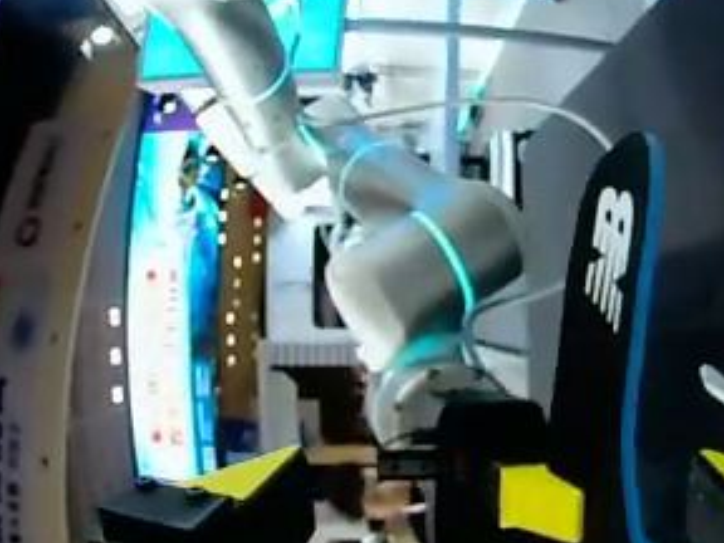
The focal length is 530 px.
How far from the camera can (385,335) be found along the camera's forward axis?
1.415 ft

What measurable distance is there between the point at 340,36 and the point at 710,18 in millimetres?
1266

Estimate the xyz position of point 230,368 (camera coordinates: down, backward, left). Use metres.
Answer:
(1.213, -6.627, 1.728)

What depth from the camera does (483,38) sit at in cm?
154.5

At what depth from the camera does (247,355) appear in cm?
666.0

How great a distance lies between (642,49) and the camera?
532 mm

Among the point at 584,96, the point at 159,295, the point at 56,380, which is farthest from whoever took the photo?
the point at 159,295

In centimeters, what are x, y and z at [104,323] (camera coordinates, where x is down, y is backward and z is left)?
(63.0, -607.3, 325.9)

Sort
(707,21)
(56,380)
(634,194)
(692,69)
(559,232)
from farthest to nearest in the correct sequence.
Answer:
(56,380) > (559,232) > (692,69) > (707,21) > (634,194)

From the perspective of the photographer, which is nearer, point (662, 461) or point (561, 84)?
point (662, 461)

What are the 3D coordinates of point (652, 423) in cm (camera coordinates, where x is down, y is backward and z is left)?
(17.9, -52.4, -32.2)

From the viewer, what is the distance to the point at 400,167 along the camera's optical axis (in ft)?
1.798

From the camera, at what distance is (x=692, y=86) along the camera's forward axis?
1.422 ft

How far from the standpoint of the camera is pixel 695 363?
441 mm

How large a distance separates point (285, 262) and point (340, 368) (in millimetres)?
1491

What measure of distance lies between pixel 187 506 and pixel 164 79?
66.84 inches

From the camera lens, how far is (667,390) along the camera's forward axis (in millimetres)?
492

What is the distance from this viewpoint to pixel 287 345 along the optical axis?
668.3 cm

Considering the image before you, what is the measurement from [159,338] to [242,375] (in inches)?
46.12

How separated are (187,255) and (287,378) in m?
1.976

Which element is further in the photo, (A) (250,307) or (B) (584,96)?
(A) (250,307)

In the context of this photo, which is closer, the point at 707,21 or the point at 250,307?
the point at 707,21

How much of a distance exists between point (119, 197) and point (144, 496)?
6934 millimetres
